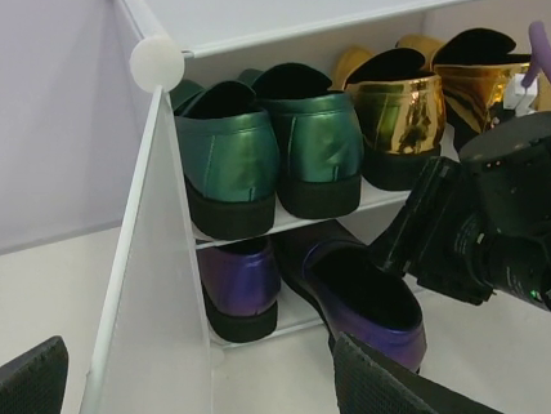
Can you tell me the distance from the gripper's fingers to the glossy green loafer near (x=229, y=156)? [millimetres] 292
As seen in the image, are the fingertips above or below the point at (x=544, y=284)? below
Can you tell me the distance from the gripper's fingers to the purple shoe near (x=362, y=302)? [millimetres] 340
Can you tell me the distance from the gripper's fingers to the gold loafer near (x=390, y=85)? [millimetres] 396
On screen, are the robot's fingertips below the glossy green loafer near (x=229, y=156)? yes
